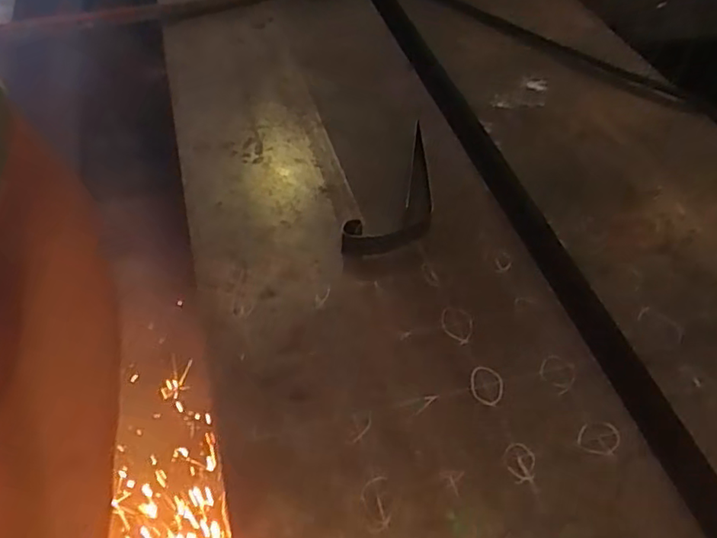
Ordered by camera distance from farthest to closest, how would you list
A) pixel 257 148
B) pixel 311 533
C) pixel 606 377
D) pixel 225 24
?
pixel 225 24 > pixel 257 148 > pixel 606 377 > pixel 311 533

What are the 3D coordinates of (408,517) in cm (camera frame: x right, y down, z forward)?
(4.3, 21.8, 52.9)

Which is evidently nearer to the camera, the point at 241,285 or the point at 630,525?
the point at 630,525

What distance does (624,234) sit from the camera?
77.6 centimetres

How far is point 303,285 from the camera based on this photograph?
27.35 inches

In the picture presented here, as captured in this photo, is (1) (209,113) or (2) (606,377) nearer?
(2) (606,377)

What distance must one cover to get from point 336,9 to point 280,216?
0.581 metres

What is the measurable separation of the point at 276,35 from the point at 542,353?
749 millimetres

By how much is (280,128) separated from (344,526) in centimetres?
57.1

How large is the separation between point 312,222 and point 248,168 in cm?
12.7

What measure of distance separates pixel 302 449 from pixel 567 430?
256 mm

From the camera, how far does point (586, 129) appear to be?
964mm

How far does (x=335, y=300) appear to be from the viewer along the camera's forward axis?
66.8 cm

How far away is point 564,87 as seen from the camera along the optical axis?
101.9 centimetres

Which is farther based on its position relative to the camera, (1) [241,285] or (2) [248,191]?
(2) [248,191]

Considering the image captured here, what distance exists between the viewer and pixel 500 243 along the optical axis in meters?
0.754

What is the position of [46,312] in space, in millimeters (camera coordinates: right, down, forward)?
(-143, 20, 279)

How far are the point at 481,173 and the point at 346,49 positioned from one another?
1.158 ft

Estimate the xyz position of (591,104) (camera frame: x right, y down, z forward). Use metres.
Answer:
(0.389, -0.274, 1.005)

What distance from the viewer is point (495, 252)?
737mm

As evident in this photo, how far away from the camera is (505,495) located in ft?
1.778

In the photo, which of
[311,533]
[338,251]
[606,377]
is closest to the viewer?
[311,533]

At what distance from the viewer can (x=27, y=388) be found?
0.916 ft
